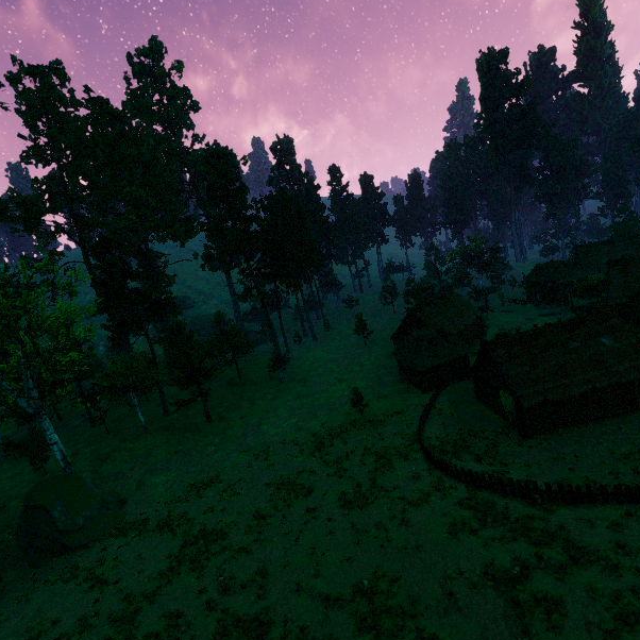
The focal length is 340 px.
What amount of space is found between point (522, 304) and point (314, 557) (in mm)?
59590

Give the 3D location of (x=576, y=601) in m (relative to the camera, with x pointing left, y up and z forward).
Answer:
(-10.82, -11.88, 14.82)

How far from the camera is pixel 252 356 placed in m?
64.0

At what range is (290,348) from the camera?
222 feet

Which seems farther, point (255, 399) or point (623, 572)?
point (255, 399)

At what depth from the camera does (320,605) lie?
738 inches

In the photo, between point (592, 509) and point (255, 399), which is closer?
point (592, 509)

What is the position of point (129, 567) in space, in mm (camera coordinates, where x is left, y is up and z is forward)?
(13681, -17723, 24376)

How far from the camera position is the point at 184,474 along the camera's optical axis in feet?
116

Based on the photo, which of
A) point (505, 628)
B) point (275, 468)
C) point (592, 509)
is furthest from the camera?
point (275, 468)

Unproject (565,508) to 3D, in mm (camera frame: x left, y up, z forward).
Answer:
(-13746, -10614, 19616)

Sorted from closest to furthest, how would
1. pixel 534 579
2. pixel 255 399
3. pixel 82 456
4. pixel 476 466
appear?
pixel 534 579 < pixel 476 466 < pixel 82 456 < pixel 255 399

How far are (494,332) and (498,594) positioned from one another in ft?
144

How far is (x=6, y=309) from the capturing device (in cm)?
2717

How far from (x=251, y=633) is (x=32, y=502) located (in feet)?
77.5

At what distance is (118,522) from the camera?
30.1 m

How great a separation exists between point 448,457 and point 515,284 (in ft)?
197

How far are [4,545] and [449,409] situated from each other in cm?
4226

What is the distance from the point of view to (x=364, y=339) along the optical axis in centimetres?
6610

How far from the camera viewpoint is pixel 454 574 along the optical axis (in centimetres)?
1758

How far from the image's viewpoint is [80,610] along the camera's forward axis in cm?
2168

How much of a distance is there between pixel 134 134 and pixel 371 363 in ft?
174
